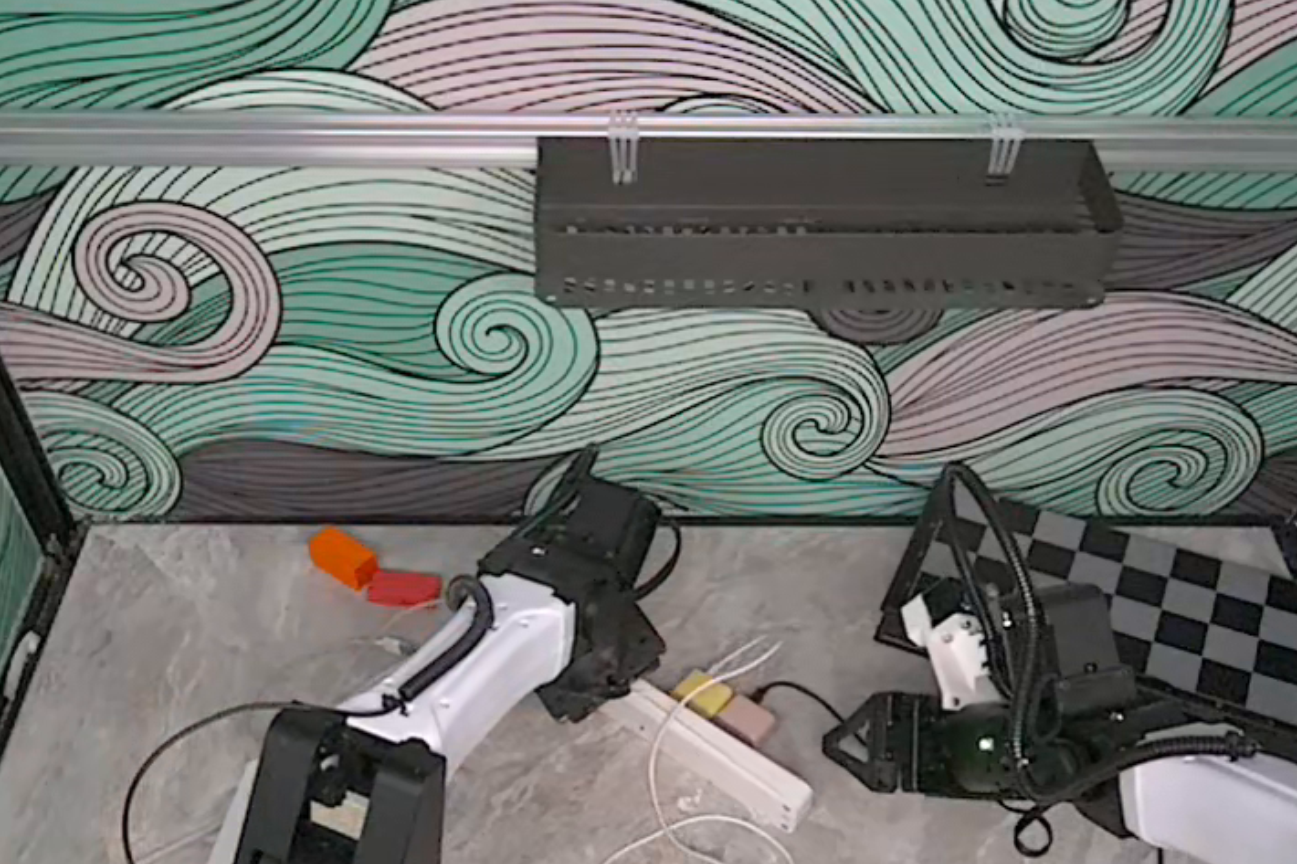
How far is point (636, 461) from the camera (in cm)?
121.1
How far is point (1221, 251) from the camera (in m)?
1.066
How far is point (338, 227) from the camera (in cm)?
105.2
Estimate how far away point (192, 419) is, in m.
1.186
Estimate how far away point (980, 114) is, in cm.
97.5
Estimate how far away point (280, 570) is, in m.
1.209
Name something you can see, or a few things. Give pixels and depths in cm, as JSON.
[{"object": "black checkered board", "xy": [1228, 631], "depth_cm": 110.9}]
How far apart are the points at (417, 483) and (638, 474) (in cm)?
20.6
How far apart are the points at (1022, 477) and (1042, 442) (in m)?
0.039
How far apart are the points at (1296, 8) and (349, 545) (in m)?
0.849
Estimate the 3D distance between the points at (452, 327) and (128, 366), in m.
0.295
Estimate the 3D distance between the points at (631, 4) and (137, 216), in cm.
42.2
